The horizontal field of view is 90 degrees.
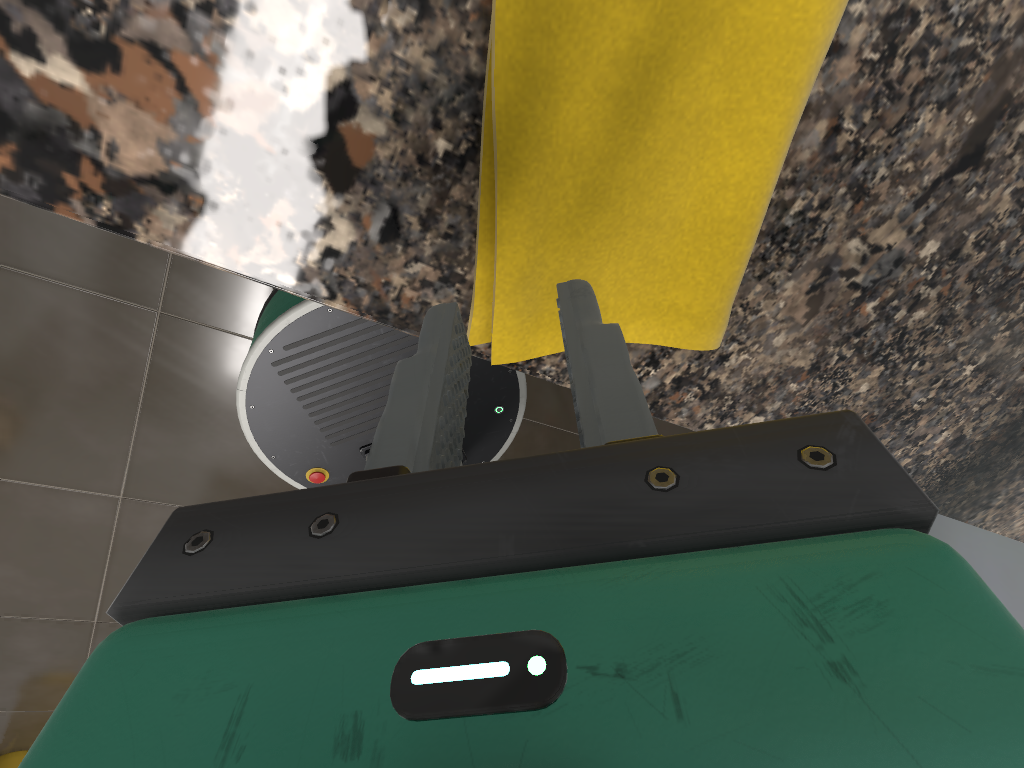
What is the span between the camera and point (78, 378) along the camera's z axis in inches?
44.85

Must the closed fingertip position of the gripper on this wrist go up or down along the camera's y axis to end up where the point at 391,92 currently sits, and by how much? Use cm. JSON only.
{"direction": "up", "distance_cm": 7.3}

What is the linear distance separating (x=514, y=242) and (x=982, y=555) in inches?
69.43

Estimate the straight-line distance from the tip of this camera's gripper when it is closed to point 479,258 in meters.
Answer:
0.047

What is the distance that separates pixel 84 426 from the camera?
1212 mm

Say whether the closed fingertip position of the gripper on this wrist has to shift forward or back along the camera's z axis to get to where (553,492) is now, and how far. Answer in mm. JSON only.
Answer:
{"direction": "back", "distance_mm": 90}

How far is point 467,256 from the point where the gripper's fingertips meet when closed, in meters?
0.052

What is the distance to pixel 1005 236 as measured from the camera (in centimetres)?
25.8

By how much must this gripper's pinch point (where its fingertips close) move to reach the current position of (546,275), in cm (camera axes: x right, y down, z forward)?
(1.4, -2.3, 4.1)

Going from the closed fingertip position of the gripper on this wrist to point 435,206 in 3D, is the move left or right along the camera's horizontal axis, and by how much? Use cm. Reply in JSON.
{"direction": "left", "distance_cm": 2.8}

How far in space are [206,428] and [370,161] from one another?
1341 mm

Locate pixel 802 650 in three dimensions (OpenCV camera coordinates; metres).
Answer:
(0.029, 0.026, 0.050)

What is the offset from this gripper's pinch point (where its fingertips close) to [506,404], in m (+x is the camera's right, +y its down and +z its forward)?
(-0.012, 0.065, 0.933)

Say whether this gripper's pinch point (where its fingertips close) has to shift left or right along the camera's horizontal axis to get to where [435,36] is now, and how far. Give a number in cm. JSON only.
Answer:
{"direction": "left", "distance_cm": 2.4}

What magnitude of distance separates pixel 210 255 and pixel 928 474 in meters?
0.482

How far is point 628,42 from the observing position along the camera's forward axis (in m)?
0.162

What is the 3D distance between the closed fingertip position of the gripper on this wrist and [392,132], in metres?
0.076

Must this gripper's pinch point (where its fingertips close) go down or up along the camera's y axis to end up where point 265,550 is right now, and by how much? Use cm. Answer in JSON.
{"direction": "down", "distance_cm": 4.5}

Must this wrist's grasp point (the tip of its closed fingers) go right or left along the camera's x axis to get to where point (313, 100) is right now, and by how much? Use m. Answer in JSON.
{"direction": "left", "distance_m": 0.063}

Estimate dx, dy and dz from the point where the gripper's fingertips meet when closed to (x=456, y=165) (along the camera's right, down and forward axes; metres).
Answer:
(-0.020, -0.057, 0.018)
